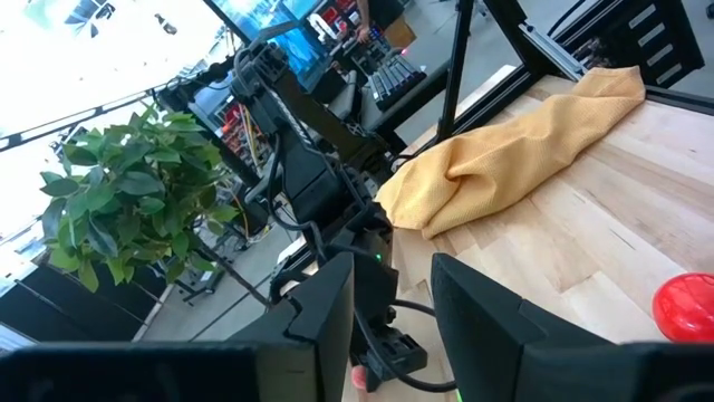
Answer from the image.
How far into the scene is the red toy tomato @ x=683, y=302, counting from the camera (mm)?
312mm

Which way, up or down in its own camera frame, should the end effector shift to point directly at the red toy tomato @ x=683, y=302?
down

